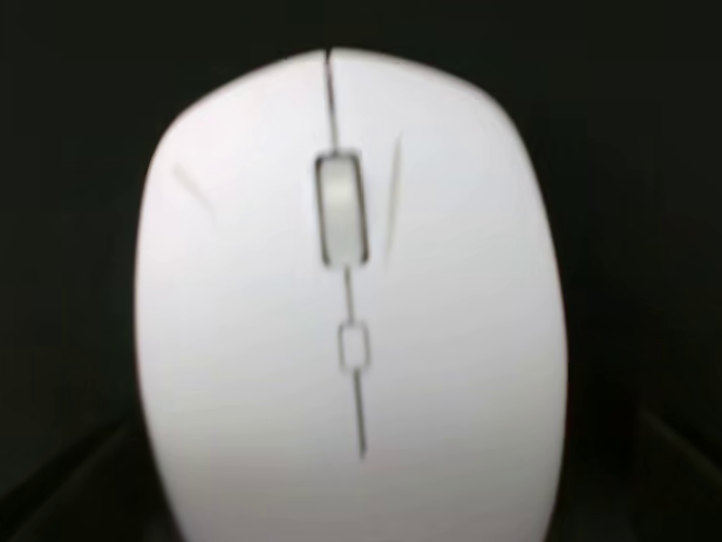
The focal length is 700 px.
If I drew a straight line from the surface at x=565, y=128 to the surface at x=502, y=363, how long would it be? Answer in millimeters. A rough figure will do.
About 53 mm apart.
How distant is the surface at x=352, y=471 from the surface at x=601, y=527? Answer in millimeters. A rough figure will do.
Looks like 66 mm.
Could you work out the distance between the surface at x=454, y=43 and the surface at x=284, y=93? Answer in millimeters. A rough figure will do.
Around 44 mm, point to point.
